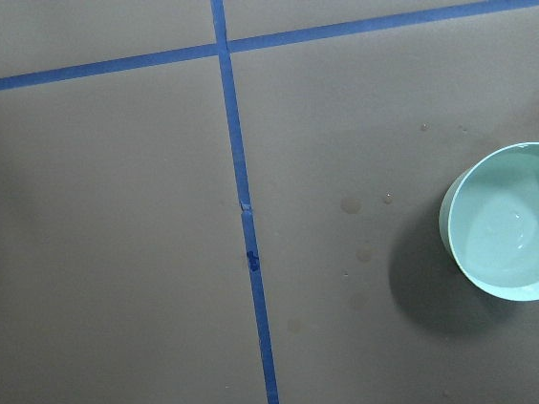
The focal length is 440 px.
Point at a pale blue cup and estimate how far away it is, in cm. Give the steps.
Position in the image: (488, 214)
Edges: (488, 156), (488, 292)
Apparent span = 292 - 156 = 136 px
Real span: about 10.8 cm
Depth = focal length * real span / apparent span = 440 * 10.8 / 136 = 34.9 cm
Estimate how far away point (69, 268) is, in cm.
38.5
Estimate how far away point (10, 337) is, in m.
0.392
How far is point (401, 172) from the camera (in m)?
0.369
